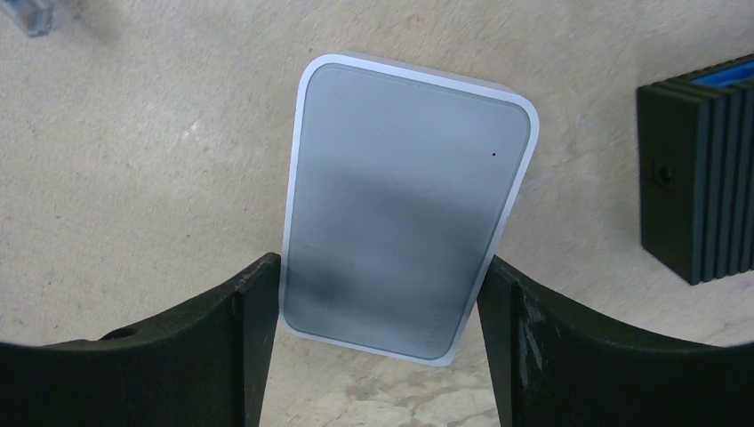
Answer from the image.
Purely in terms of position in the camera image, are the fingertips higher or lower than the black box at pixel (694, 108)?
Lower.
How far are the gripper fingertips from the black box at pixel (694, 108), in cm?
Roughly 11.6cm.
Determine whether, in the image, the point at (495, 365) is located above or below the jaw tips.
Below.
